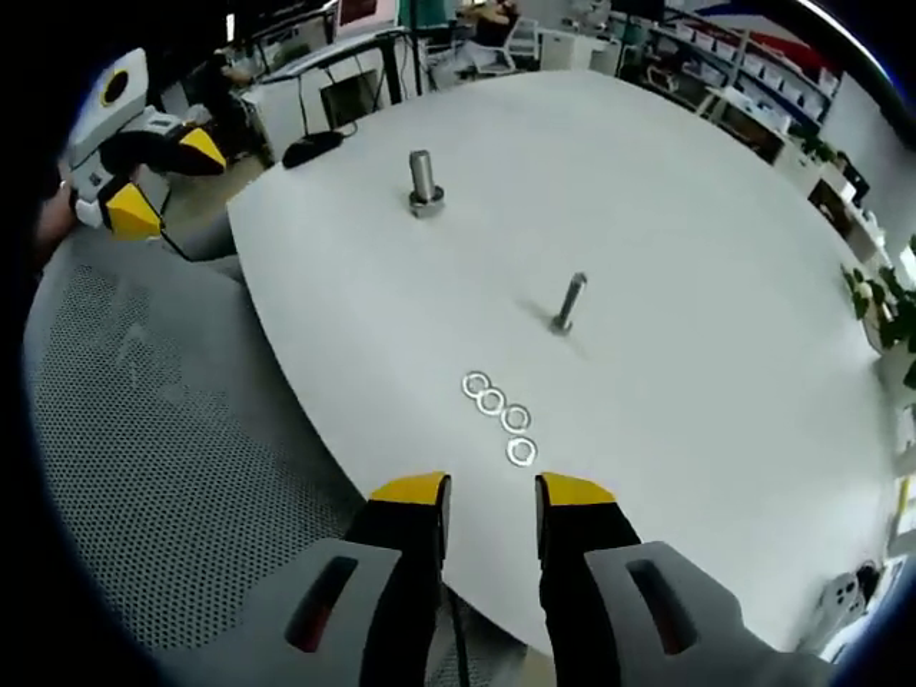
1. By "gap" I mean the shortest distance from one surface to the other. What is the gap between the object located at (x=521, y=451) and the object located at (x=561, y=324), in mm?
79 mm
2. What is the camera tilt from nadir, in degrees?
27°
